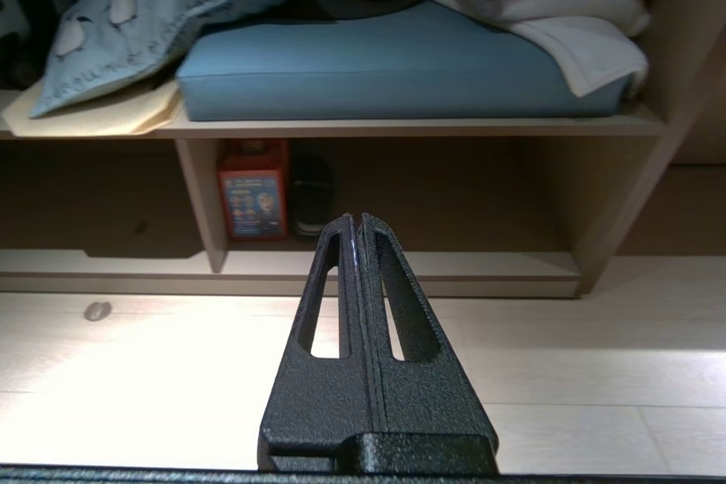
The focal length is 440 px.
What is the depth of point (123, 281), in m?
0.994
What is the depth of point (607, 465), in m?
0.711
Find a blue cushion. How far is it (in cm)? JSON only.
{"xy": [415, 62], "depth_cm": 68.0}
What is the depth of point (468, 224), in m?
1.037
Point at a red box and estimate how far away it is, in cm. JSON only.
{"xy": [251, 167], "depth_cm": 92.2}
